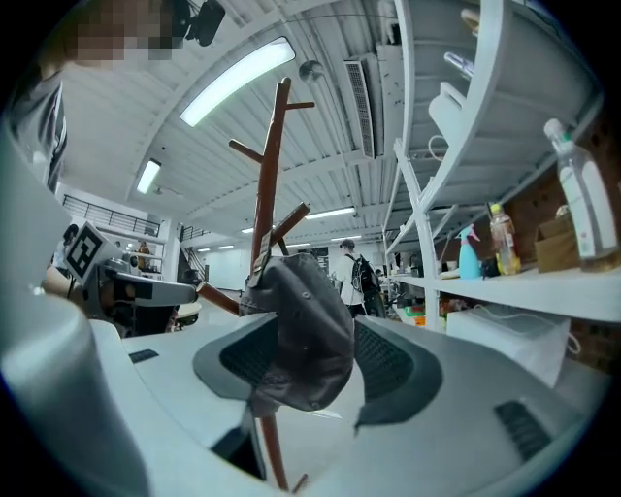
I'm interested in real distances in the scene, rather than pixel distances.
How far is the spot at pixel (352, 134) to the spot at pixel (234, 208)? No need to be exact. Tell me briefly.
About 3.3m, straight-line.
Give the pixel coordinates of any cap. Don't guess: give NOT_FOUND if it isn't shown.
(303, 328)
